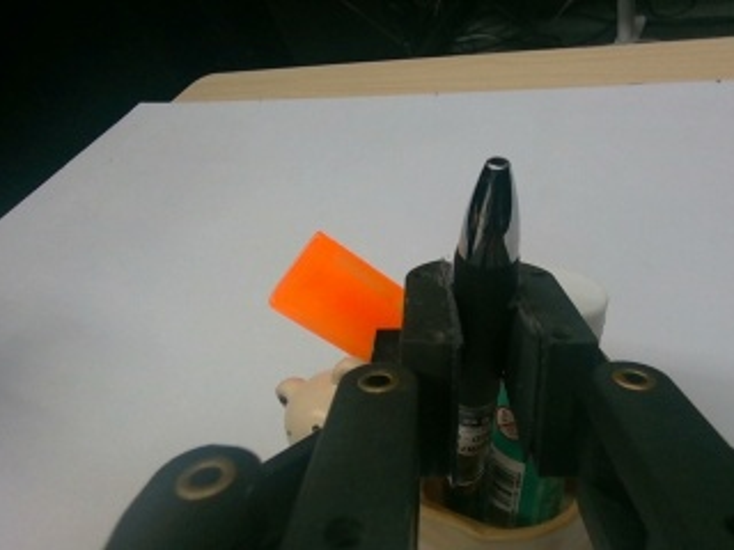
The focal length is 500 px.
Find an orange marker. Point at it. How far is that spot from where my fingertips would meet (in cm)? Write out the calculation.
Where the fingertips would meet: pixel (469, 312), depth ≈ 11.2 cm
Orange marker: pixel (336, 294), depth ≈ 13.0 cm
Forward = object depth - fingertip depth = 13.0 - 11.2 = 1.8 cm
Right of the fingertips ≈ -3.3 cm
Down from the fingertips ≈ -0.3 cm
Total distance = √(forward² + right² + down²) = √(1.8² + (-3.3)² + (-0.3)²) = 3.8 cm
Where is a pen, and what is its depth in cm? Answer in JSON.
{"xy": [487, 253], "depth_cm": 8.9}
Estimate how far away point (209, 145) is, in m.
0.452
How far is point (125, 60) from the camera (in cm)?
120.7
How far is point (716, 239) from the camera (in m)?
0.232
